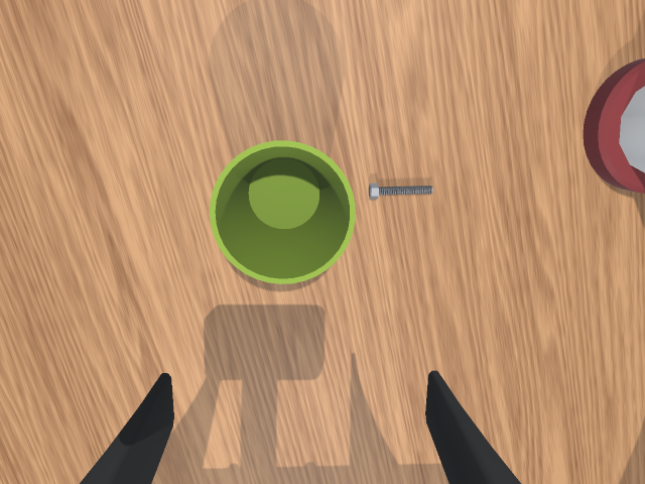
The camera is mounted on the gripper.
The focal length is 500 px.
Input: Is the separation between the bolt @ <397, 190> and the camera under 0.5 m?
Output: yes
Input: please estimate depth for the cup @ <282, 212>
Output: Roughly 0.336 m from the viewpoint.
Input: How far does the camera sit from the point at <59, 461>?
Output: Depth: 0.373 m.
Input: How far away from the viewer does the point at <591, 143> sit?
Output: It's roughly 0.334 m from the lens.
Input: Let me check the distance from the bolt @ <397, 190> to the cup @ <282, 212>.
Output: Roughly 0.079 m.
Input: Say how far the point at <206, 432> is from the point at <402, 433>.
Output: About 0.151 m, straight-line.
